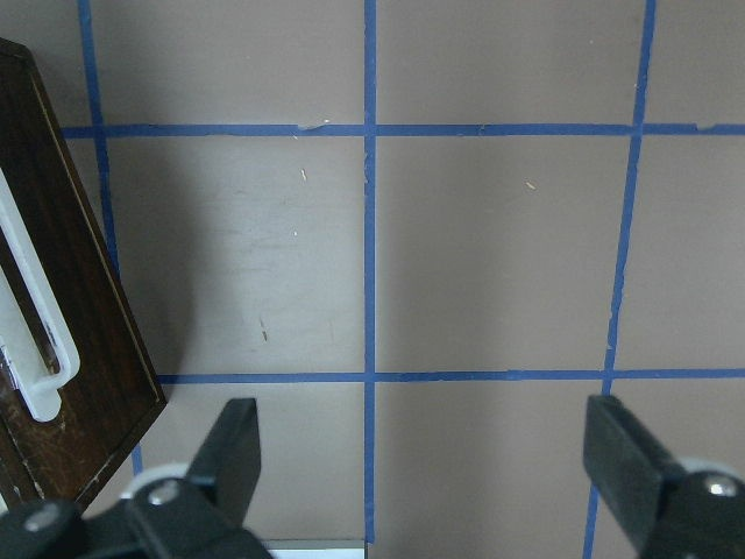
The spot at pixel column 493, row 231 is zero centimetres above the tabletop.
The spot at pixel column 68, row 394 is thirteen centimetres above the tabletop.
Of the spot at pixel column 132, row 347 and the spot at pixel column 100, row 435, the spot at pixel column 100, row 435 is higher.
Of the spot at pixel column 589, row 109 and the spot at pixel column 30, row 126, the spot at pixel column 30, row 126 is higher.
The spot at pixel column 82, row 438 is thirteen centimetres above the tabletop.
